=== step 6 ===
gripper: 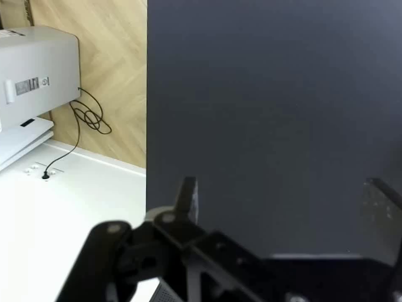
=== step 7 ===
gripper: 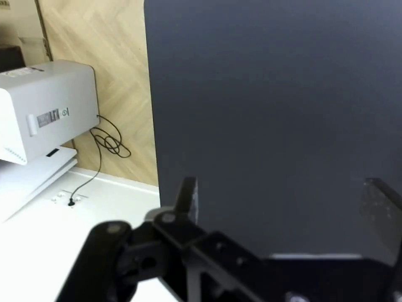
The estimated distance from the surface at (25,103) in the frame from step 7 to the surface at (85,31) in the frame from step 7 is 1.8 ft.
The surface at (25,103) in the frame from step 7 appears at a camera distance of 4.6 ft.
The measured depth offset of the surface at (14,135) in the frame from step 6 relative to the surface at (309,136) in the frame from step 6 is 4.0 ft.
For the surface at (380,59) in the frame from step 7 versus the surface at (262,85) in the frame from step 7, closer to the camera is the surface at (380,59) in the frame from step 7.
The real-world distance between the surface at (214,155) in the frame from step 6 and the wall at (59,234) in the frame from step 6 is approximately 3.4 ft.
